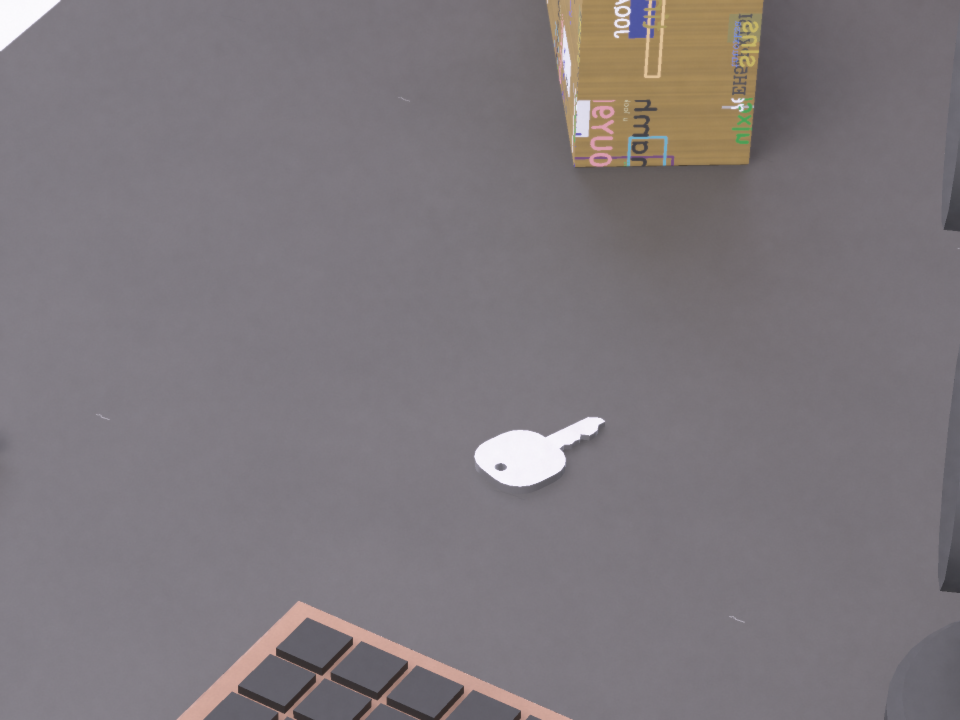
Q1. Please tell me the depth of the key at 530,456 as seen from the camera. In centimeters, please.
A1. 99.1 centimeters

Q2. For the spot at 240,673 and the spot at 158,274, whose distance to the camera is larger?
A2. The spot at 158,274

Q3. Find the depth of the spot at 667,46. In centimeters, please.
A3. 110.6 centimeters

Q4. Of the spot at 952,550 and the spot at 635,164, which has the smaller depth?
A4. The spot at 952,550

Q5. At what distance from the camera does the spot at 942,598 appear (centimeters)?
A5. 94.4 centimeters

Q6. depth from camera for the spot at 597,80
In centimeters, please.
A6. 111.2 centimeters

